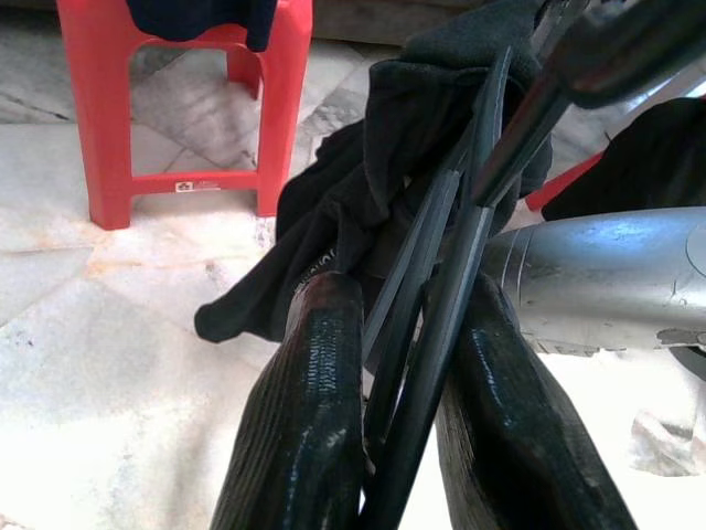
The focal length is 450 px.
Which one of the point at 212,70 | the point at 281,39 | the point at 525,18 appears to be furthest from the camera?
the point at 212,70

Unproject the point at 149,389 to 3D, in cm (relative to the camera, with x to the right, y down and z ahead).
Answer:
(-31.9, 18.8, 67.5)

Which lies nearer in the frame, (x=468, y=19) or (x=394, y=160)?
(x=468, y=19)

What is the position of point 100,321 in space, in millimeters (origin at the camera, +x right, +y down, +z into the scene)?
(-403, 87, 691)

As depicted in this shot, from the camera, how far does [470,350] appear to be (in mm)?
66

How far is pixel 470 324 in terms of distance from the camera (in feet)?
0.227

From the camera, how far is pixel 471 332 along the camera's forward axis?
0.222 feet

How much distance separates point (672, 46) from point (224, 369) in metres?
0.749

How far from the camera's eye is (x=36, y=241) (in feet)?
2.318

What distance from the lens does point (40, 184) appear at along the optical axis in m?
0.747

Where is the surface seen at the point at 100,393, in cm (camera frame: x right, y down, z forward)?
(-37.8, 18.7, 64.9)

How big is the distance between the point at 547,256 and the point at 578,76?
9.90 inches

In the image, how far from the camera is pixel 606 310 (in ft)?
0.883

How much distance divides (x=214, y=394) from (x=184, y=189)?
0.338m

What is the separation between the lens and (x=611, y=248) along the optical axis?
0.885ft

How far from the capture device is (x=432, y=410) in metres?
0.065

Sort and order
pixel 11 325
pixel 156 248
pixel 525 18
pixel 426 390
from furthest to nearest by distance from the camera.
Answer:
1. pixel 156 248
2. pixel 11 325
3. pixel 525 18
4. pixel 426 390

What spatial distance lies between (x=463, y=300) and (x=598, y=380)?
1077 millimetres

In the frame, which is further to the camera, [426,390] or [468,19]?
[468,19]

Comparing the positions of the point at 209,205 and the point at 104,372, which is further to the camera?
the point at 209,205

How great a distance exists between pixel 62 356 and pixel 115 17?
0.475 m

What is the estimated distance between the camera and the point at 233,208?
84.6 centimetres

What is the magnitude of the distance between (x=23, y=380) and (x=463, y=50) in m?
0.728
